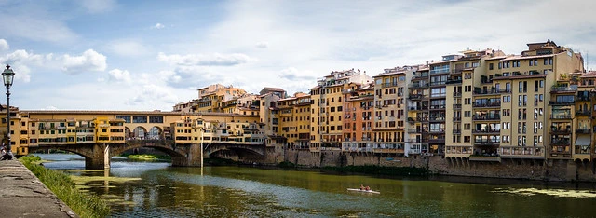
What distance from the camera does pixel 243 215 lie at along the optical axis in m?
37.3

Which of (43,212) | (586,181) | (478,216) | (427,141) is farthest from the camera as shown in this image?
(427,141)

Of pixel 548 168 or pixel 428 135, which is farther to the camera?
pixel 428 135

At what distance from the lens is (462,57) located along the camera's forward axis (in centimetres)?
7250

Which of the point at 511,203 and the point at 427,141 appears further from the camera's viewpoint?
the point at 427,141

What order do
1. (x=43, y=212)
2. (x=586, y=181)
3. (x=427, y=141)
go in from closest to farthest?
(x=43, y=212) → (x=586, y=181) → (x=427, y=141)

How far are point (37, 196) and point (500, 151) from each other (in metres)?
60.6

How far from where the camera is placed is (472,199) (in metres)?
46.3

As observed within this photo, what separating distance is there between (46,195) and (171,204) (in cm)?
3090

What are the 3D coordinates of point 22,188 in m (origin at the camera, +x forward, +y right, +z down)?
(13.54, -6.41, 1.86)

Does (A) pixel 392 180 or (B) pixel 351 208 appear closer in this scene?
(B) pixel 351 208

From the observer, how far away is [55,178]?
3666 cm

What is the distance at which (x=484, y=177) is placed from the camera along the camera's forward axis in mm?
66938

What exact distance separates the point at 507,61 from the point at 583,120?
1132 centimetres

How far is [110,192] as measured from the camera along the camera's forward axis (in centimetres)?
4934

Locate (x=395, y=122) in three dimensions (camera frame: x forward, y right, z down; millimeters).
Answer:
(78938, 13219, 1834)

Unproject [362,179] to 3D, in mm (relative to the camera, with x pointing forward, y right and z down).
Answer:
(66312, 7386, 8023)

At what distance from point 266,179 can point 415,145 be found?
70.2 ft

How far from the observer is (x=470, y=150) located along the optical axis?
68688mm

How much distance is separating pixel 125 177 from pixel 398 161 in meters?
34.6

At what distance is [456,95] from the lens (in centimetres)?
7050

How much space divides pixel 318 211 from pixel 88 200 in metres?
15.7

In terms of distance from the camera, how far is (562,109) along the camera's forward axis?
61.8 m
